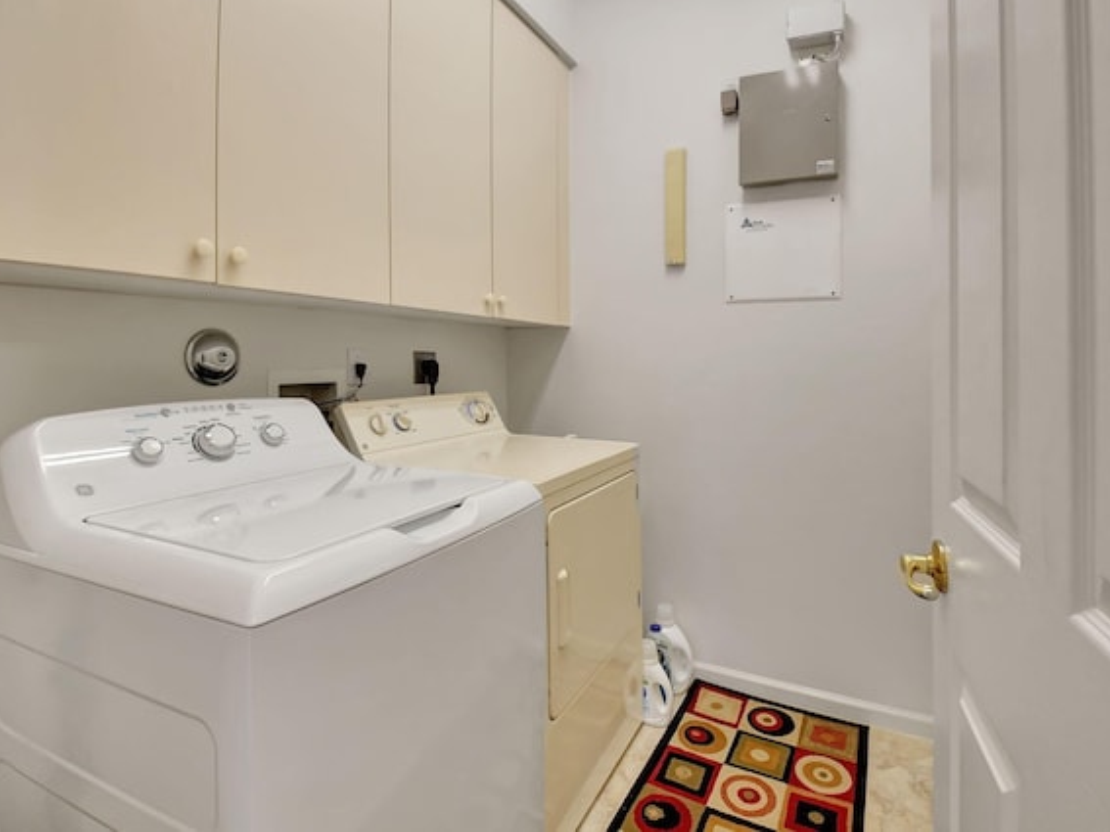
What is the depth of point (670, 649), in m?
2.037
